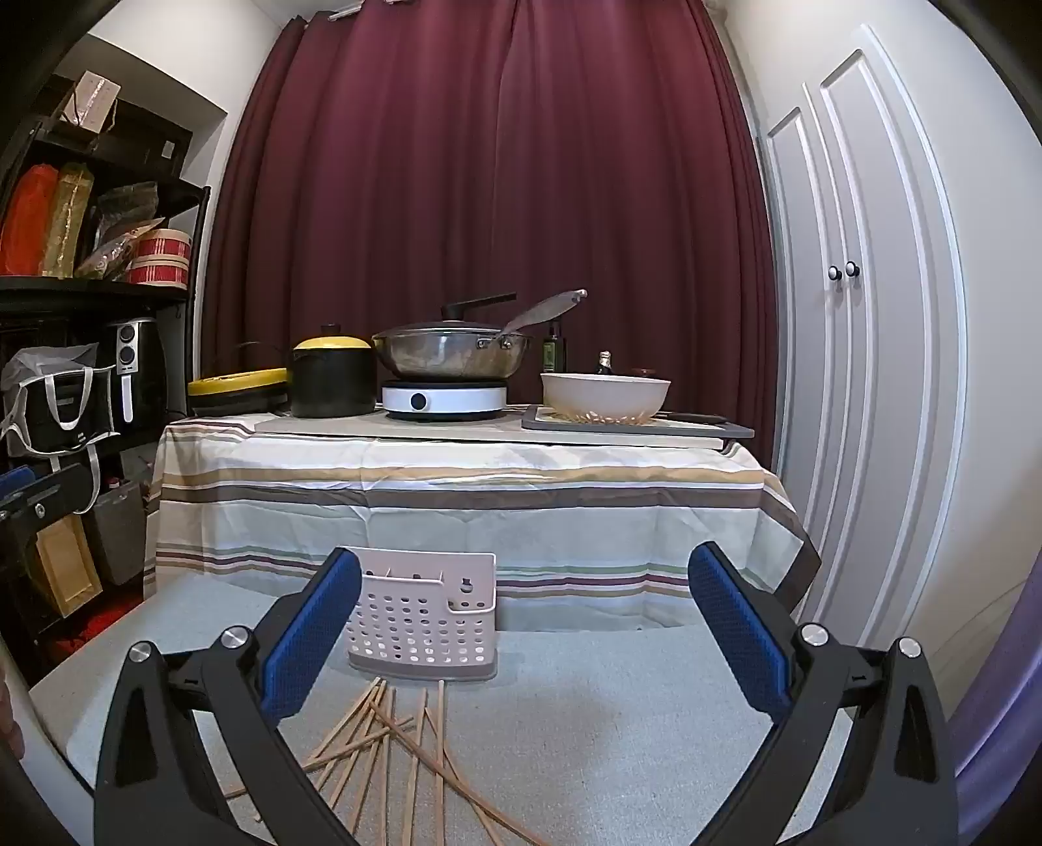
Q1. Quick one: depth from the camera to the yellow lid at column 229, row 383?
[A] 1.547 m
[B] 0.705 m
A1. B

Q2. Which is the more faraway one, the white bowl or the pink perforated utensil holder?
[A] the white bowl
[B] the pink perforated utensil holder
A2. A

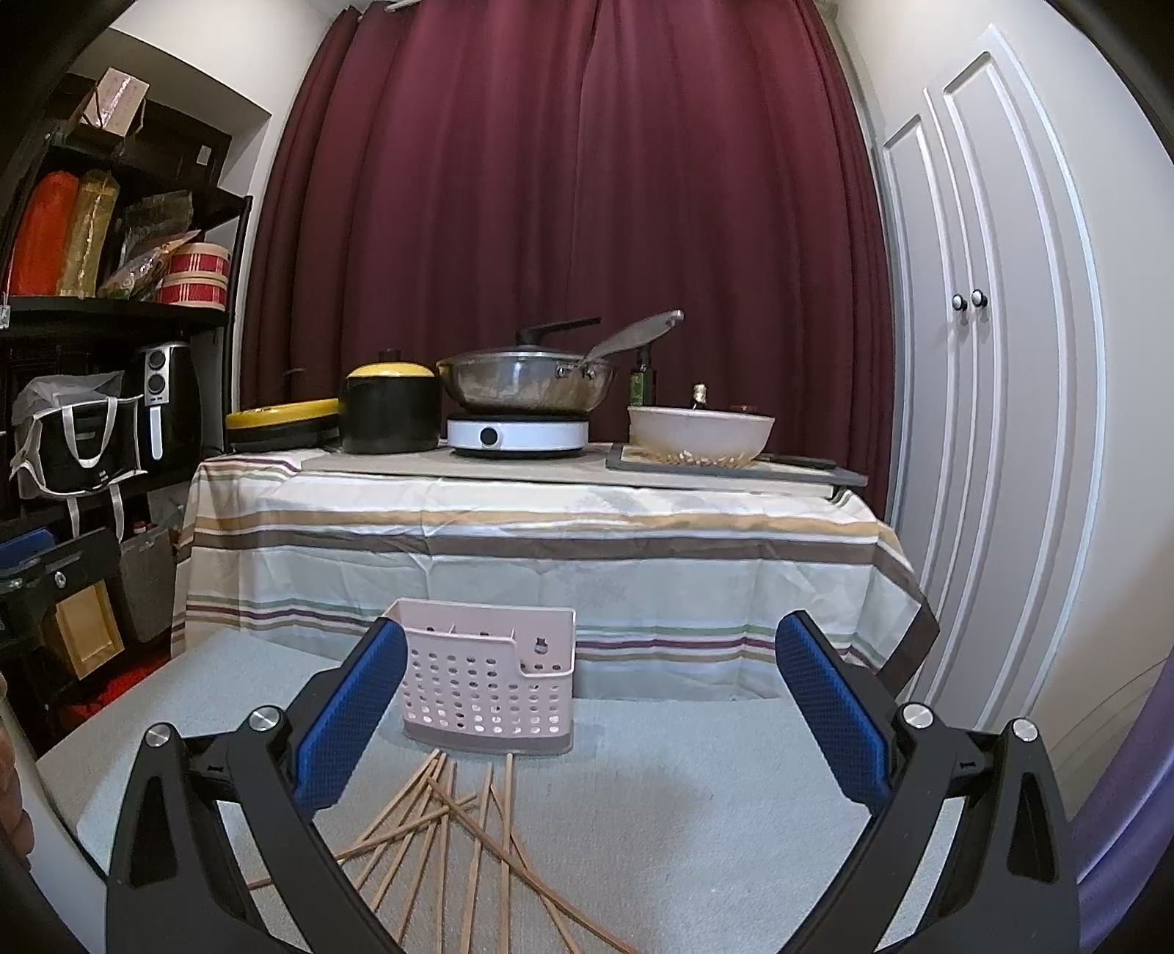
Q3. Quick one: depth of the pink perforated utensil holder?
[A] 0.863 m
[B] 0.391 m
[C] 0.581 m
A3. B

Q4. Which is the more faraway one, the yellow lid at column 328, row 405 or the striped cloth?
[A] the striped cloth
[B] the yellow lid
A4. B

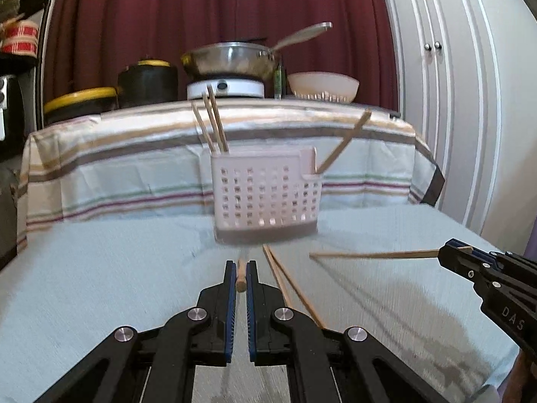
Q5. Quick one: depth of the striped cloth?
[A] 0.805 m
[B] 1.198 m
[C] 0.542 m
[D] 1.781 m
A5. C

